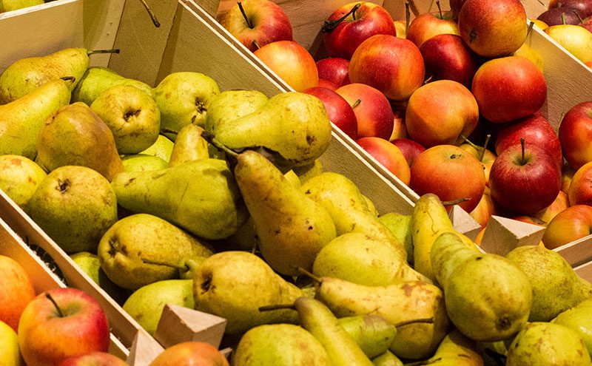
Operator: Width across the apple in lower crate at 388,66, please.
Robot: 8.0 cm
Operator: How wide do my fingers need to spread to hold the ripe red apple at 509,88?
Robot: 8.0 cm
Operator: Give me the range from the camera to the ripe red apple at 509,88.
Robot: 118.9 cm
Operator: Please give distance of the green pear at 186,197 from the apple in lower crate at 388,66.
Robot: 40.1 cm
